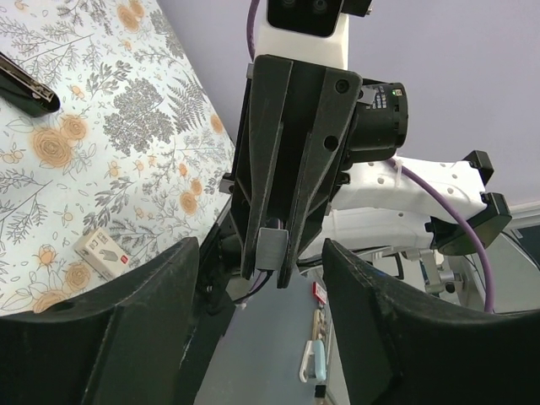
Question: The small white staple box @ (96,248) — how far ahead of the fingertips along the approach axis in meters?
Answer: 0.109

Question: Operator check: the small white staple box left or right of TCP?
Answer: left

